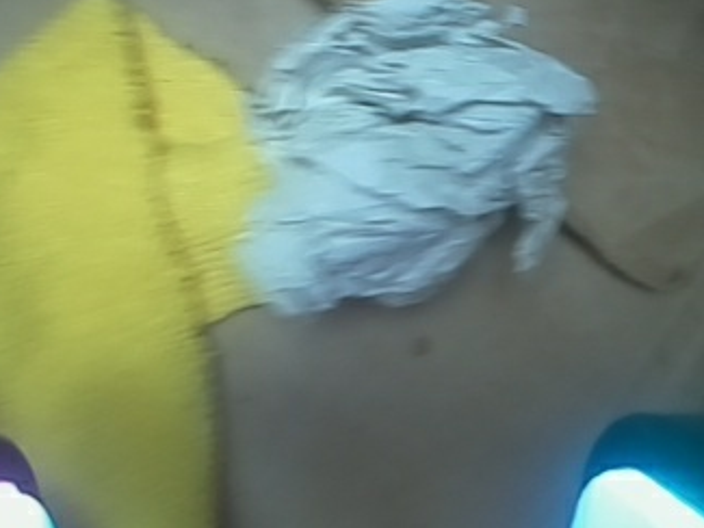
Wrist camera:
less depth (pixel [172, 440] vs pixel [364, 351]) ... Pixel [172, 440]
shallower of pixel [598, 273] and pixel [326, 89] ... Pixel [326, 89]
Euclidean pixel [598, 273]–pixel [172, 440] ... 9 centimeters
pixel [696, 195] or pixel [453, 152] in front ... Pixel [453, 152]
3D dist pixel [520, 133] to pixel [696, 195] ... 7 centimeters
pixel [520, 133] depth (from camera) ... 12 centimeters
Euclidean pixel [364, 351]–pixel [453, 152] ... 5 centimeters
